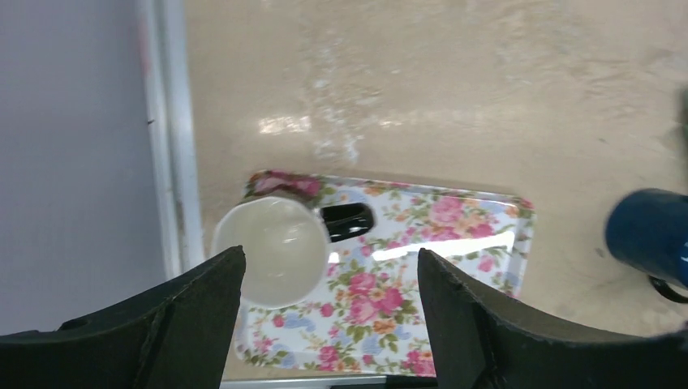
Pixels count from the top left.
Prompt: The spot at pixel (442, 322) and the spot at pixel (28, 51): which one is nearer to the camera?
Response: the spot at pixel (442, 322)

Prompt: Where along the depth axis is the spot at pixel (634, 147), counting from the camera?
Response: 14.4 in.

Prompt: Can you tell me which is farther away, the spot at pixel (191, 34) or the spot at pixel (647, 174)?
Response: That would be the spot at pixel (647, 174).

